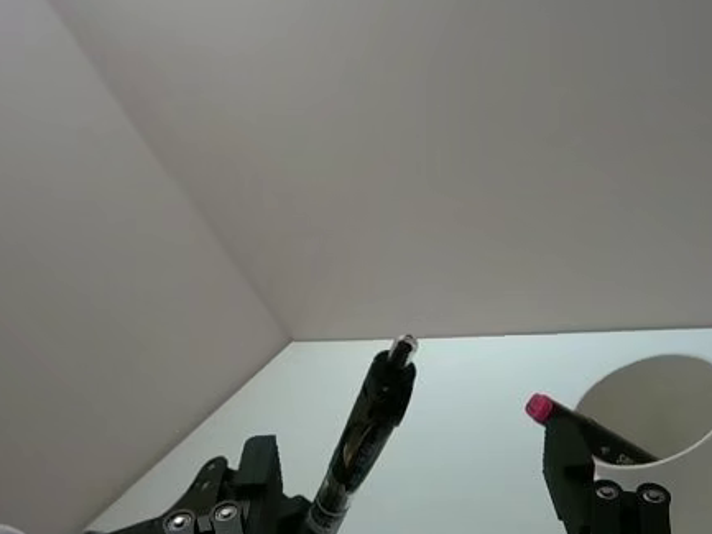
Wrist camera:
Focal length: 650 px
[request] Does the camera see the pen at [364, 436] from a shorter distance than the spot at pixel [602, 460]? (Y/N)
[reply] Y
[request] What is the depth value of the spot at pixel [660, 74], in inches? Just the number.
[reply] 17.4
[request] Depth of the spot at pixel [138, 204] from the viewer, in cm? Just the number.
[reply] 95.0
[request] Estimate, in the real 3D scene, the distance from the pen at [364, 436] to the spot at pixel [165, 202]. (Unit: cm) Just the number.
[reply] 85.8
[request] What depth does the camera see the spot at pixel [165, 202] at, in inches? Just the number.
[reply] 38.2
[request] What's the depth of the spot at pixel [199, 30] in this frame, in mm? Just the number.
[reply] 746
